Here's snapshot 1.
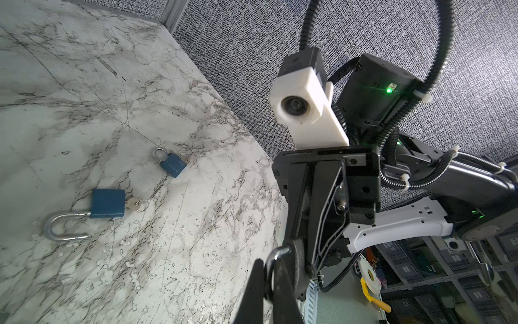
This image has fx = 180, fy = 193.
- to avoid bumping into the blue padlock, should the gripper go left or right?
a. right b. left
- a.
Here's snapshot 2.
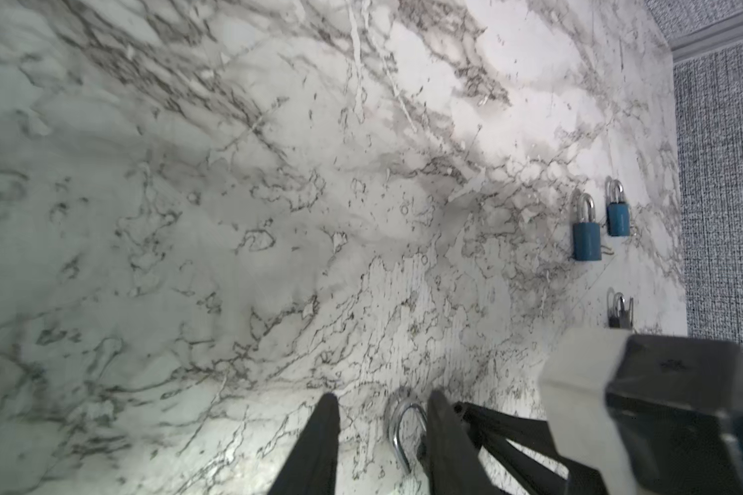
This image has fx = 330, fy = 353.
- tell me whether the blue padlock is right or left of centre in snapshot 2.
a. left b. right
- b.
